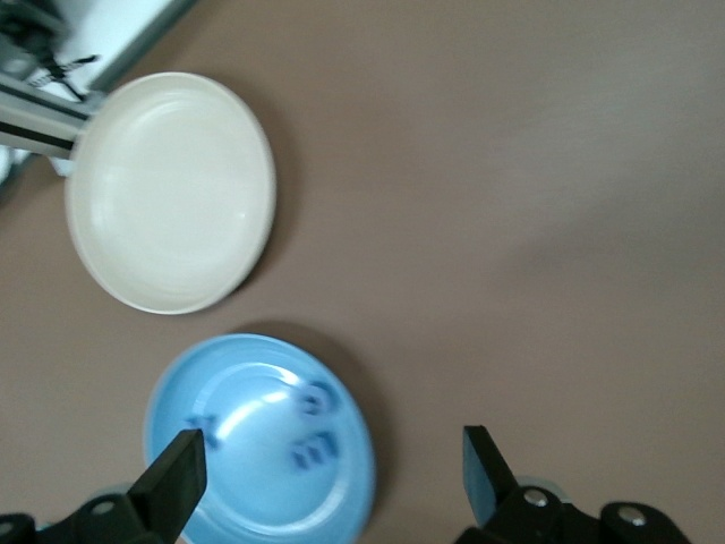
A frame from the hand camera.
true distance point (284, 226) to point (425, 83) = 15.5 centimetres
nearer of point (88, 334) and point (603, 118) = point (603, 118)
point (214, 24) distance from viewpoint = 36.8 centimetres
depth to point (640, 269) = 29.4 centimetres
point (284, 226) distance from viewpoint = 35.9 centimetres
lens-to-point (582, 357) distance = 30.5 centimetres
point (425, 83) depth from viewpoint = 32.5 centimetres
